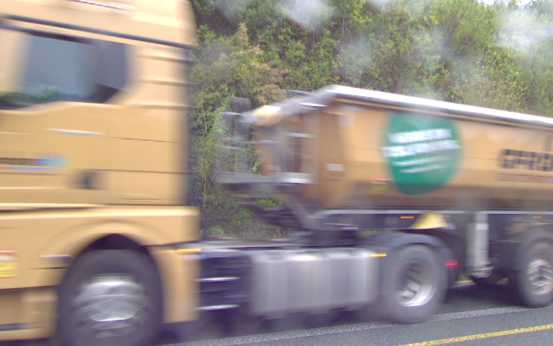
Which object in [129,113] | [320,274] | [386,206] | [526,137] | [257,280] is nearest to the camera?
[129,113]

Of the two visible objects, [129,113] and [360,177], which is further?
[360,177]

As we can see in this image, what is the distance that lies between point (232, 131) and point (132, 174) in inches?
45.6

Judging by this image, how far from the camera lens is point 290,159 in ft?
20.5

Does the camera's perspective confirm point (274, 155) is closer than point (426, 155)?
Yes

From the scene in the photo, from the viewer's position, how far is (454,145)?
7460 mm

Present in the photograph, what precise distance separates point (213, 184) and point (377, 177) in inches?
111

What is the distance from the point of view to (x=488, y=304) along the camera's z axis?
25.8ft

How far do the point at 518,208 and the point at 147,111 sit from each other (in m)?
6.47

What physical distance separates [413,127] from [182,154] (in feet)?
10.9

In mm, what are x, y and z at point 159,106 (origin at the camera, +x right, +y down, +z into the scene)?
(-1126, -618, 5387)

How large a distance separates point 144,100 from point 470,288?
5.40m

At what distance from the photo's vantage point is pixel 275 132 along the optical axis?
617 centimetres

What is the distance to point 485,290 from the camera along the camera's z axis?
7.82m

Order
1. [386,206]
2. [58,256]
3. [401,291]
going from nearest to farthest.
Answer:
[58,256], [401,291], [386,206]

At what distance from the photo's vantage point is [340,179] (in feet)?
24.7

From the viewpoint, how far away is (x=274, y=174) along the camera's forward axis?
6.11 m

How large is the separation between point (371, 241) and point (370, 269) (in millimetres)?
869

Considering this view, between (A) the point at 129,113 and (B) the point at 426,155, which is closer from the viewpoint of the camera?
(A) the point at 129,113

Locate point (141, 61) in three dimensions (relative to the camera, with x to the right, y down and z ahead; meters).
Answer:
(-1.34, -1.06, 5.58)

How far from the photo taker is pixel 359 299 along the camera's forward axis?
263 inches

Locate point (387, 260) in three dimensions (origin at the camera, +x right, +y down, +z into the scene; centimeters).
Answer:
(159, 119, 763)

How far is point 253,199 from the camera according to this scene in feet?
19.8
